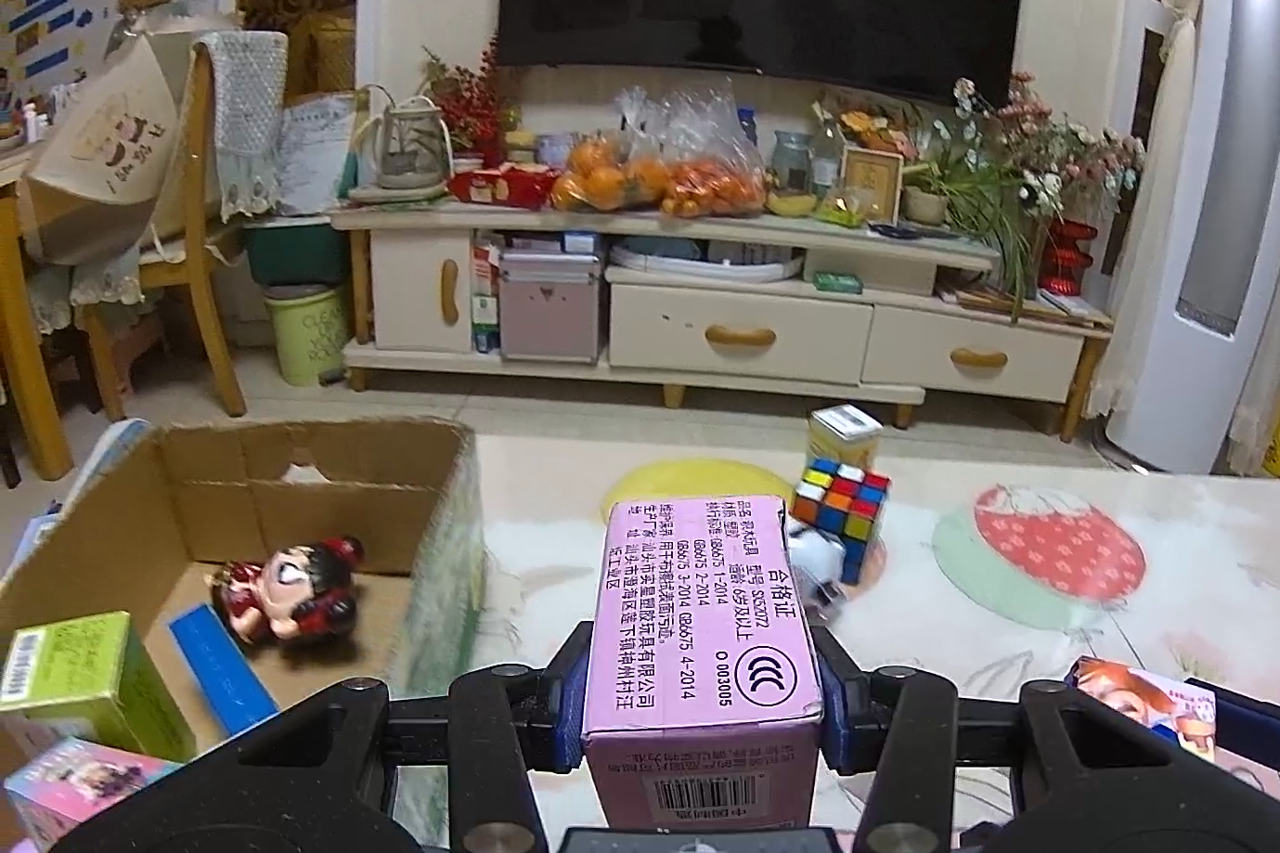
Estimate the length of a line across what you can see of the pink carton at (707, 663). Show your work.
Physical size ≈ 3.9 cm
Opposite edges: (589, 663), (813, 663)
Apparent size = 813 - 589 = 224 px
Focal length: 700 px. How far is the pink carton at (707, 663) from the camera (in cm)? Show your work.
Distance = focal length × physical size / apparent size = 700 × 3.9 / 224 = 12.2 cm
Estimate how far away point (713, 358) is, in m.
1.31
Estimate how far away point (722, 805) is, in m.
0.12
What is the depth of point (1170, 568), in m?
0.42
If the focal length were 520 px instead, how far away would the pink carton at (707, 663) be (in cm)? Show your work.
Distance = focal length × physical size / apparent size = 520 × 3.9 / 224 = 9.1 cm
